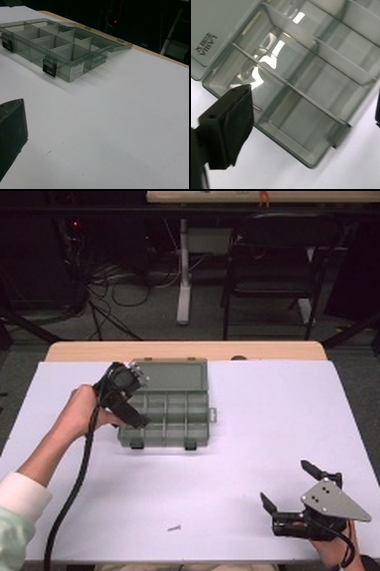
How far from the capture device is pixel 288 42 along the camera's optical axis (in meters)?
0.199

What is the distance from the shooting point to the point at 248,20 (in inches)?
6.60

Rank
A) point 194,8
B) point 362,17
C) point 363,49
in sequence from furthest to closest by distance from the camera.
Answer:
point 194,8 > point 363,49 > point 362,17

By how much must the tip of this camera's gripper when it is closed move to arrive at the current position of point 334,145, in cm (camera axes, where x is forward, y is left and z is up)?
(4.5, -2.3, -4.5)

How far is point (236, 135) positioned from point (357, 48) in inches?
6.43

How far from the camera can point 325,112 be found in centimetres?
18.2

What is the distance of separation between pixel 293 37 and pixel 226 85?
0.094 metres

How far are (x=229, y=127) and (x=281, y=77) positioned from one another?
0.382 ft

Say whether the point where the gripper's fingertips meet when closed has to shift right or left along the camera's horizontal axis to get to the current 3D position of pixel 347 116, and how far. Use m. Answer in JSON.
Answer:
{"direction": "right", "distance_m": 0.046}

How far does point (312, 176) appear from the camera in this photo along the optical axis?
0.604 feet

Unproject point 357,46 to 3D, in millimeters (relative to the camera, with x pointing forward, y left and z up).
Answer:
(186, -82, 54)

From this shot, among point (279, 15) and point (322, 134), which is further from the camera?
point (322, 134)

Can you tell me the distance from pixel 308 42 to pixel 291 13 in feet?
0.175

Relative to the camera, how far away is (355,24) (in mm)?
178

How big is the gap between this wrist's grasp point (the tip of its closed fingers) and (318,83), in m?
0.083

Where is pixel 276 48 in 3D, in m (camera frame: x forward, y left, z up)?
(0.201, 0.010, 0.053)

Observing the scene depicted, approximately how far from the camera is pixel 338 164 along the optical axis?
18.1cm

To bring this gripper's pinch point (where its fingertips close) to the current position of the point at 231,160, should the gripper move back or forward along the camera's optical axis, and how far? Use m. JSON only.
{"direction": "back", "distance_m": 0.034}

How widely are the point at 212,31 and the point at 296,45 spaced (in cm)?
9.2

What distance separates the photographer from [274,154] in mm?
193

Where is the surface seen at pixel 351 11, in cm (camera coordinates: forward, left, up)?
(16.2, -6.6, 8.2)

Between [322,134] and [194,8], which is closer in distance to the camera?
[322,134]

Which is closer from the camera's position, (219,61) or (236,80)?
(219,61)

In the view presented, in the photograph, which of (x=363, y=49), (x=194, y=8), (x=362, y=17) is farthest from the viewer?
(x=194, y=8)

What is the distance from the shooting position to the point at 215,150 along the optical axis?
0.237 feet

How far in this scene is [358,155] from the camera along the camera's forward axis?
7.01 inches

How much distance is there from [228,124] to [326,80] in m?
0.137
